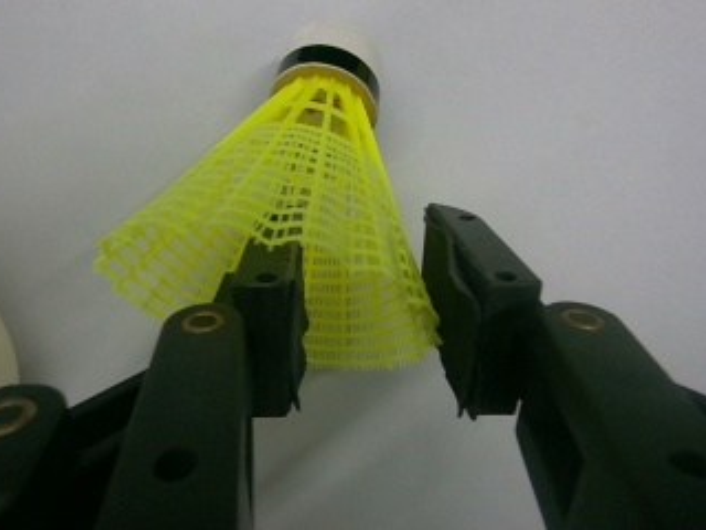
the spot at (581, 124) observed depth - 0.148 m.
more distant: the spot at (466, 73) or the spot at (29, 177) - The spot at (466, 73).
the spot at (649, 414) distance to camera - 0.059 m.
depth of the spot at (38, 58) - 0.130 m.
